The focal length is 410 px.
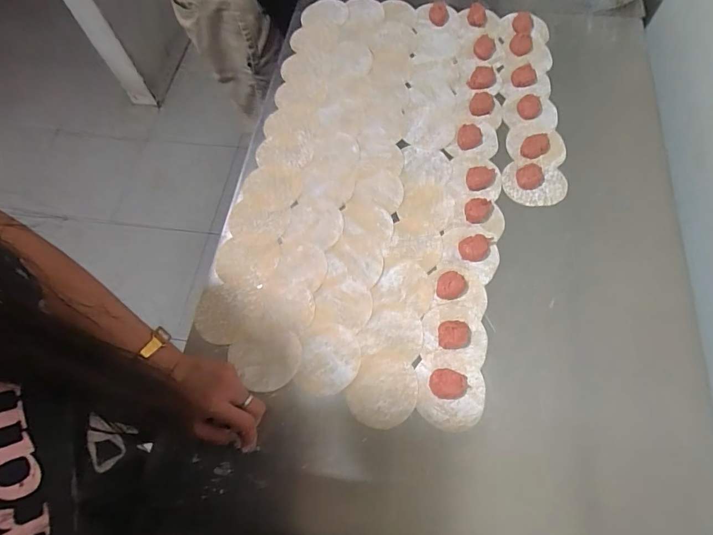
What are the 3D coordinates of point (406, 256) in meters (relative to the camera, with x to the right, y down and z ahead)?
(0.066, -0.014, 0.541)

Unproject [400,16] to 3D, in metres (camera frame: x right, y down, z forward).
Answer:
(0.078, -0.441, 0.723)

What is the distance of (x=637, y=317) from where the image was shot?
0.494m

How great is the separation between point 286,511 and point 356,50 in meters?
0.686

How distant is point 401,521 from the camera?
1.403ft

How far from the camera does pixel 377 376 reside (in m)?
0.481

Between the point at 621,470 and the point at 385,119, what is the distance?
21.19 inches

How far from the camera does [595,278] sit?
0.520 metres

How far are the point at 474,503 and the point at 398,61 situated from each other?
641 mm

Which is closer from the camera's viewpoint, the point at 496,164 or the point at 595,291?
the point at 595,291

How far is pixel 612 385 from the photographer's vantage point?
461mm

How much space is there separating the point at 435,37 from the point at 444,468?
66.7 centimetres

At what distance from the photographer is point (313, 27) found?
740mm

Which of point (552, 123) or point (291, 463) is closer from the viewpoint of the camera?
point (291, 463)

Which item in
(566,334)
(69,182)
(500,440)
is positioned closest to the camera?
(500,440)

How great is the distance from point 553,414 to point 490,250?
20.4cm

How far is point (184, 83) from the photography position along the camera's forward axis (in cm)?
179.0

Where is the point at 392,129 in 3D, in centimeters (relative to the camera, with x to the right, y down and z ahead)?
(5.4, -21.2, 62.9)

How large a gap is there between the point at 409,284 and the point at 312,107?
0.337 m

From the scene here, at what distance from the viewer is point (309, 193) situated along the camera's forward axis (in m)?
0.585

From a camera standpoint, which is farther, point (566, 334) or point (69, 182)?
point (69, 182)

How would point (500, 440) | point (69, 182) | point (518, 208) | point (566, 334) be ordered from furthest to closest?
1. point (69, 182)
2. point (518, 208)
3. point (566, 334)
4. point (500, 440)

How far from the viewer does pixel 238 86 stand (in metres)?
1.027
